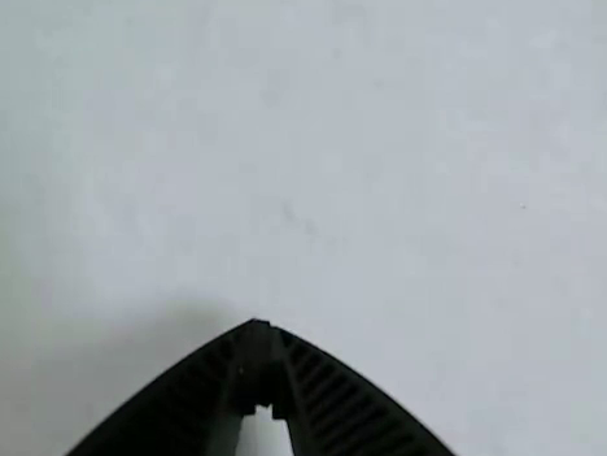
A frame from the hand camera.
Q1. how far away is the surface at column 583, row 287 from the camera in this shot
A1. 0.137 m, roughly.

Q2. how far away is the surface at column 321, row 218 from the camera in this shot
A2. 0.147 m, roughly.

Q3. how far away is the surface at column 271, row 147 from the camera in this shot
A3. 0.152 m, roughly.

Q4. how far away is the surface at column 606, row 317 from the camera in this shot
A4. 0.135 m, roughly.

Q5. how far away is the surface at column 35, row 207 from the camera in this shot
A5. 0.155 m, roughly.

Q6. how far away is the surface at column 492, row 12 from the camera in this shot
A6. 0.153 m, roughly.

